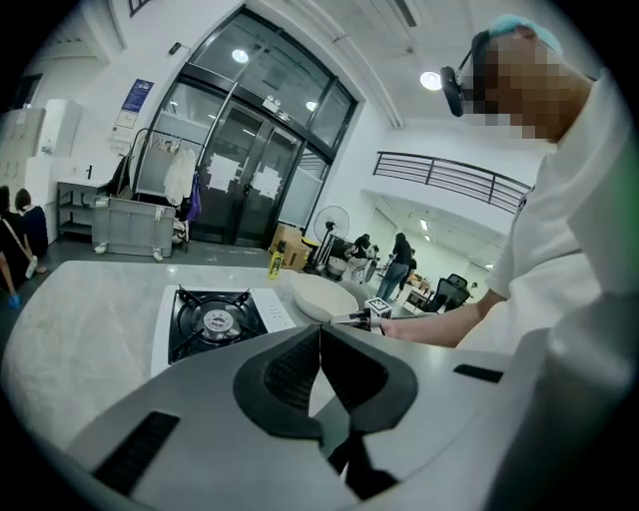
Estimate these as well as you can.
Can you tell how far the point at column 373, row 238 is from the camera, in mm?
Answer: 5788mm.
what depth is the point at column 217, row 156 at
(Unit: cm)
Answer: 187.4cm.
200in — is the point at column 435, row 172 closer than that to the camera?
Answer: Yes.
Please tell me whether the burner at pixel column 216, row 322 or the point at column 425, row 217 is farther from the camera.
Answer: The point at column 425, row 217.
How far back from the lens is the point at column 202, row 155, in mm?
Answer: 1676mm.
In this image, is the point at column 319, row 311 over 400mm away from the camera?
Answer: Yes.
